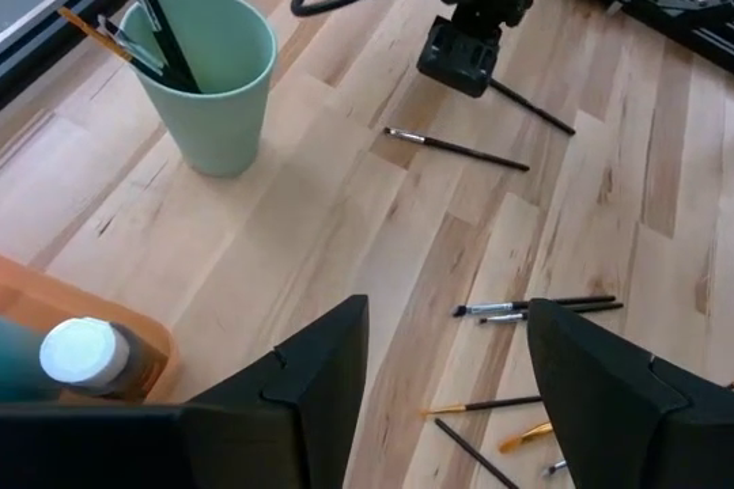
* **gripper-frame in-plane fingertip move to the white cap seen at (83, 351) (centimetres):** 14.5 left and 4.6 down
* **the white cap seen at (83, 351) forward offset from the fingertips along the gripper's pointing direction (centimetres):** 5.7
